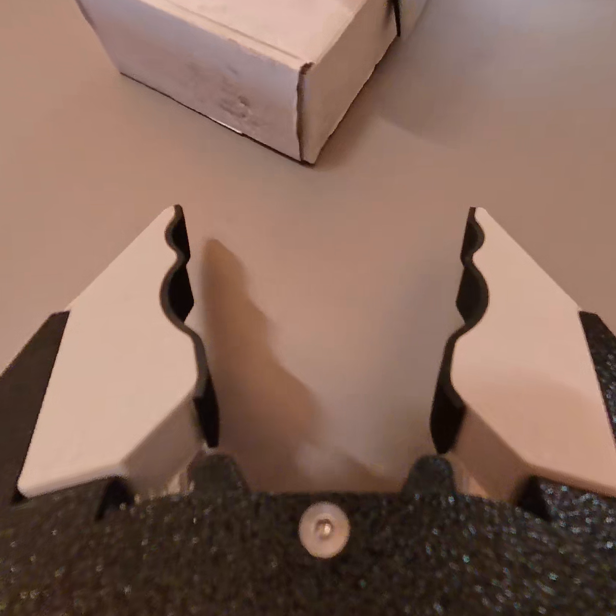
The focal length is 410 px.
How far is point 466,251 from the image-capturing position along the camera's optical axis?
0.403ft

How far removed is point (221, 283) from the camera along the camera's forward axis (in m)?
0.17

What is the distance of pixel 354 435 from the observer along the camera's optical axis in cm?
15.3

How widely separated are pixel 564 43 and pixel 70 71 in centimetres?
26.0

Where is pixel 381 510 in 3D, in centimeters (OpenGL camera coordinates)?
(1.0, -2.5, -5.6)

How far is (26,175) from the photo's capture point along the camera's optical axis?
17.5 centimetres

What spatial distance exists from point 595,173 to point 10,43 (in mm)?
292

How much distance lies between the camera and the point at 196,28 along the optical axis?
13.3 cm

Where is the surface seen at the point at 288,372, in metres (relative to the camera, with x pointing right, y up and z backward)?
(-0.007, -0.023, -0.158)

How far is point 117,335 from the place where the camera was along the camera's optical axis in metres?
0.09

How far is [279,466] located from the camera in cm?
15.0

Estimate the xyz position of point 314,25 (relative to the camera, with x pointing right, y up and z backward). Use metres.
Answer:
(0.002, 0.100, -0.132)

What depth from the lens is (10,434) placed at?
7.0 centimetres

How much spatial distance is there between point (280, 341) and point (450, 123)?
133 millimetres

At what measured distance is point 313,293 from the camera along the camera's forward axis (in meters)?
0.17
